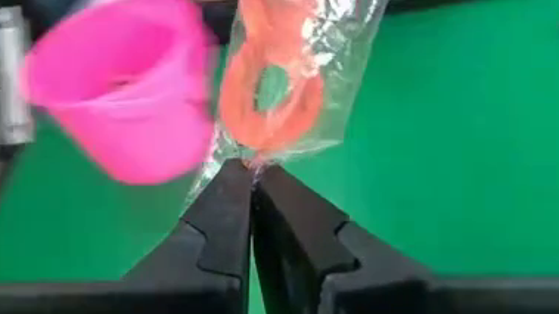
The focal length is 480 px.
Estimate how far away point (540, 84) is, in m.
0.377
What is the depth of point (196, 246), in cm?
6.6
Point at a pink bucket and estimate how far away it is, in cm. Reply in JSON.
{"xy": [118, 67], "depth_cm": 45.4}
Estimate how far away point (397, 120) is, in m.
0.395
